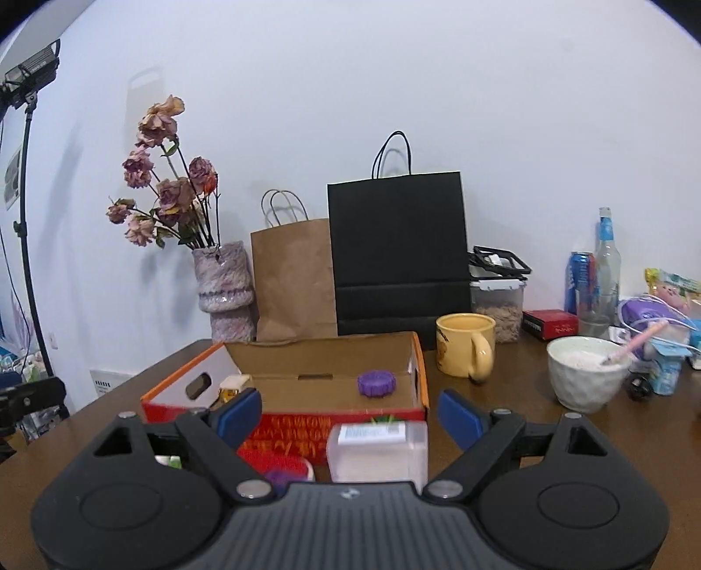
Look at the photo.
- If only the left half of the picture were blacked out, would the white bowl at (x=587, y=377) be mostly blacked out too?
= no
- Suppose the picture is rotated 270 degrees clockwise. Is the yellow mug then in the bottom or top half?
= top
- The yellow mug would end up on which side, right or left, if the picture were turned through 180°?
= left
